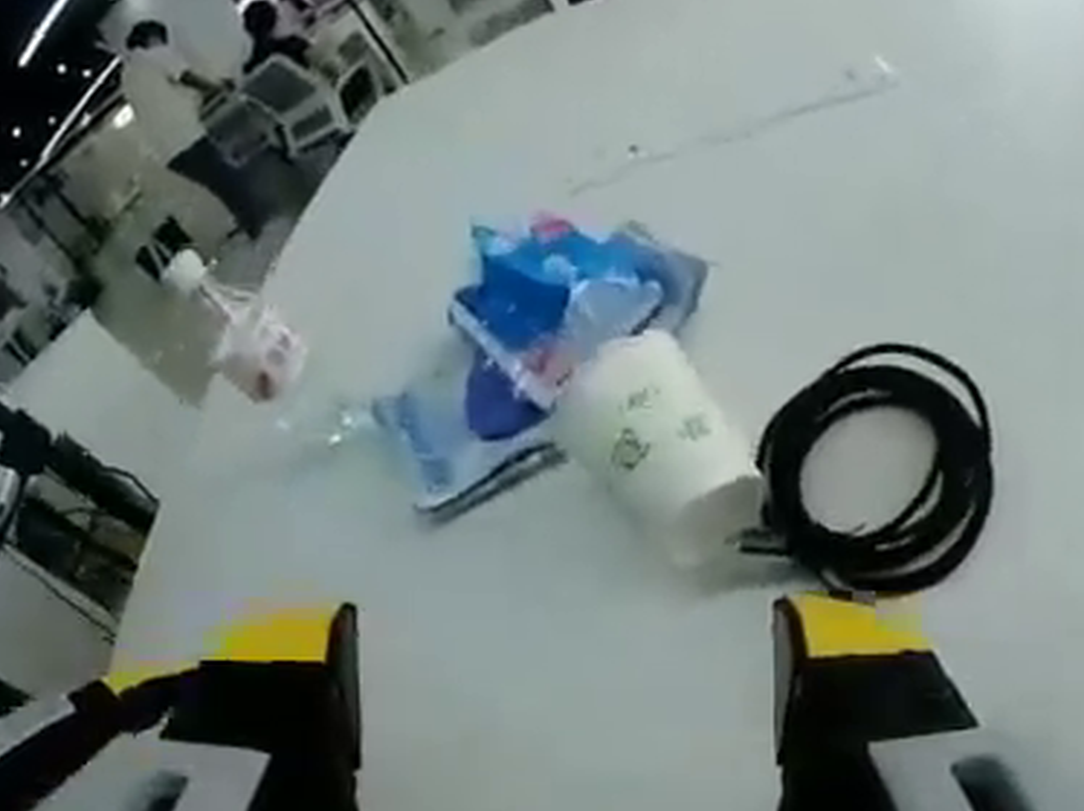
Operator: To swap the places of the paper cup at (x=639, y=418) and the bottle at (x=256, y=351), which way in the image must the paper cup move, right or left?
Robot: left
Operator: Going left to right through the image, is the bottle at (x=256, y=351) the first of the bottle at (x=256, y=351) and the paper cup you would count?
Robot: yes
